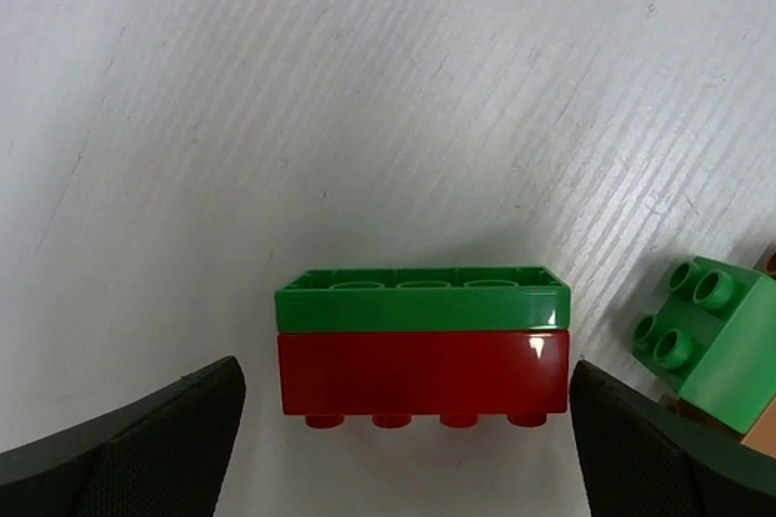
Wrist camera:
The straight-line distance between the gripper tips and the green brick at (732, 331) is 77 mm.
